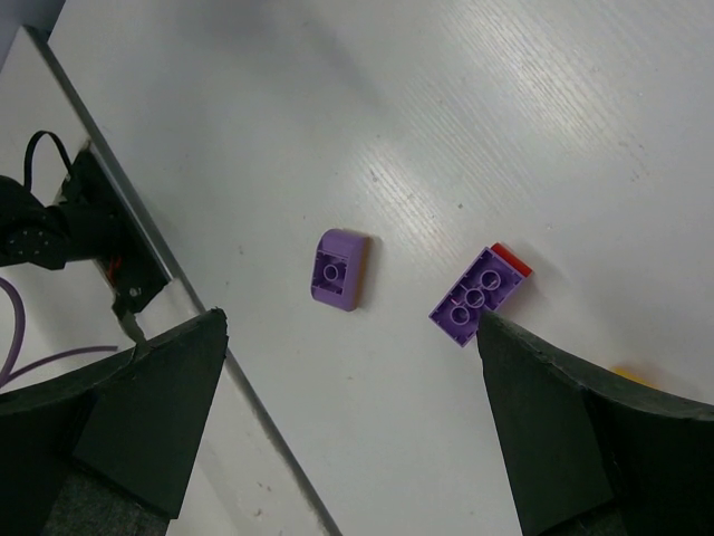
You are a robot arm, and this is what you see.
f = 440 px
When the longer purple lego at x=479, y=295 is pulled away from the small purple lego at x=337, y=269, which side of the longer purple lego at x=479, y=295 goes last, right or left?
left
For a person standing opposite the camera and facing it, which side of the small purple lego at x=337, y=269 is the longer purple lego at x=479, y=295 on from their point of view, right or left?
left
